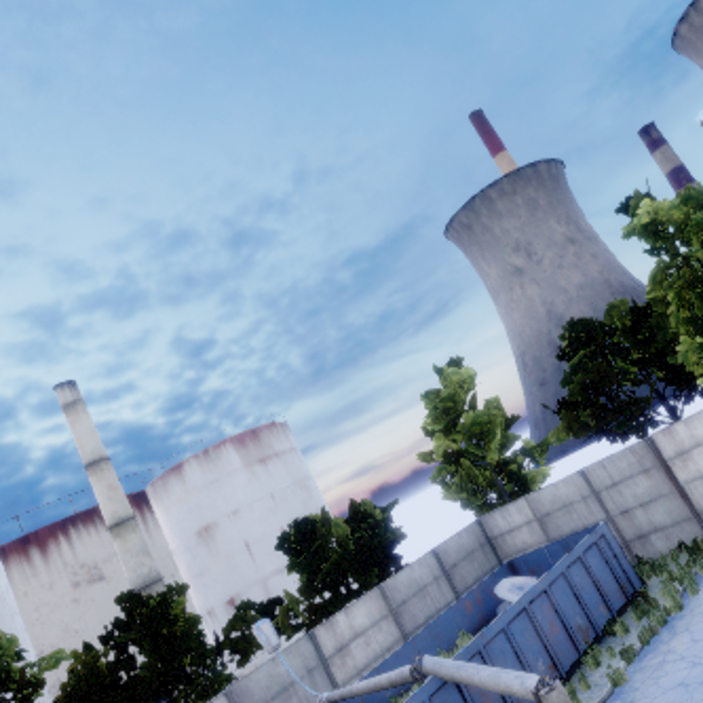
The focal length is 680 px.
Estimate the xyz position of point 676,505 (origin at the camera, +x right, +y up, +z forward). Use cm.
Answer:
(1065, -501, 2101)

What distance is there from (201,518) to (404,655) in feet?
131

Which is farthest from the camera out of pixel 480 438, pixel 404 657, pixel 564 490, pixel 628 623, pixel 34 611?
pixel 34 611

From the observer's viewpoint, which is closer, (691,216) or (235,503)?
(691,216)

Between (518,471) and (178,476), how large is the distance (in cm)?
3659

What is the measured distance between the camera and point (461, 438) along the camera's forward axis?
29.6 m

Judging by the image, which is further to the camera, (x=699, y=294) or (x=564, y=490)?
(x=564, y=490)

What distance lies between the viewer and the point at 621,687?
47.7 ft

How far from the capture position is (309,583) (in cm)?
2522

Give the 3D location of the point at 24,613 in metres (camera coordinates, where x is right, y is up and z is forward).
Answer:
(-34.59, -28.17, 80.57)

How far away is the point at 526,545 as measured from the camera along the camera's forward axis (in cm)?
2580

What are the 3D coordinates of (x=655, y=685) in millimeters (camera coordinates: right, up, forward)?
(6375, -6909, 13675)

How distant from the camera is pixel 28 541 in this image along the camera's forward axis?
82.8 meters

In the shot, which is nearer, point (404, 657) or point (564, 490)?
point (404, 657)

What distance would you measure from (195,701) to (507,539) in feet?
40.3

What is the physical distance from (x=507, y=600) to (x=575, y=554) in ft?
9.38

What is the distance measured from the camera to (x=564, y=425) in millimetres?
28158

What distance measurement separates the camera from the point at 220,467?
57316 millimetres

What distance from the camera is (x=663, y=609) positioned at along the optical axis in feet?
54.9

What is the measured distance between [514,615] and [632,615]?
12.5ft

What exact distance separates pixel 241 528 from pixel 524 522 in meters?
34.6

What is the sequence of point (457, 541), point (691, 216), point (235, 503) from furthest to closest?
point (235, 503), point (457, 541), point (691, 216)

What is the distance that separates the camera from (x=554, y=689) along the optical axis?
496 inches
